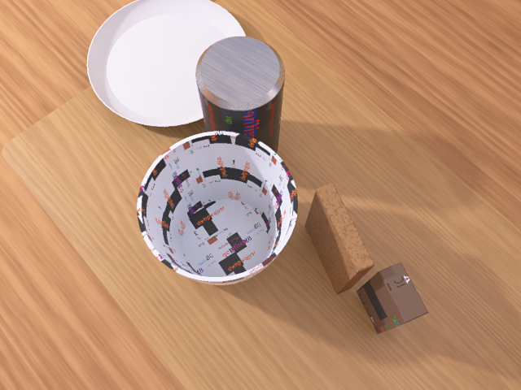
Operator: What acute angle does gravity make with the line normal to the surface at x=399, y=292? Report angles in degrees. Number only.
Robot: 0
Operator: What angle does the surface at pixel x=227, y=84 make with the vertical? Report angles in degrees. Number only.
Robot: 90
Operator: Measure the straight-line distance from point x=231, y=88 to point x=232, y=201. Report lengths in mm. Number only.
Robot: 127
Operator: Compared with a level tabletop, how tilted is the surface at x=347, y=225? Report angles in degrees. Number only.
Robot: 0
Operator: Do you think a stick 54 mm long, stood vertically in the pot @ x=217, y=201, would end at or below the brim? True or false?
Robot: true
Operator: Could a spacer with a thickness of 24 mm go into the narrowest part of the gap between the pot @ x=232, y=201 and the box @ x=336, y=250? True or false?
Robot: false
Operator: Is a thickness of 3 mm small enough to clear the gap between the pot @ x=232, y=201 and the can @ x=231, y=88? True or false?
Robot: true
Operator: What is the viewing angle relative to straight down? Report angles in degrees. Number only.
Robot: 22
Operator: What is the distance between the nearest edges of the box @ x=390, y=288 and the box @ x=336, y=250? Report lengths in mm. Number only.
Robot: 5
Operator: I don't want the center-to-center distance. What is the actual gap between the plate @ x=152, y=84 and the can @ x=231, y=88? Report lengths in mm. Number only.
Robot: 5
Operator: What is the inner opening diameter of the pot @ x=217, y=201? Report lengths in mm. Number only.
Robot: 108
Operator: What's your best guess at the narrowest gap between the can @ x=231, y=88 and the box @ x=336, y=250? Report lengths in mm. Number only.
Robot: 66
